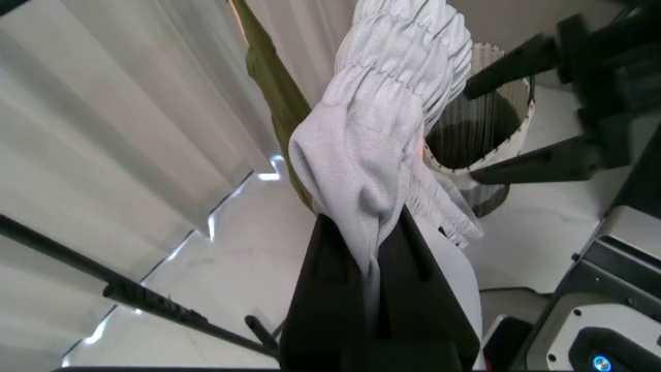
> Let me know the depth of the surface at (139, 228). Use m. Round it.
about 1.4 m
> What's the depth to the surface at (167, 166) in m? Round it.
about 1.3 m
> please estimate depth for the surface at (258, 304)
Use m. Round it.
about 1.3 m
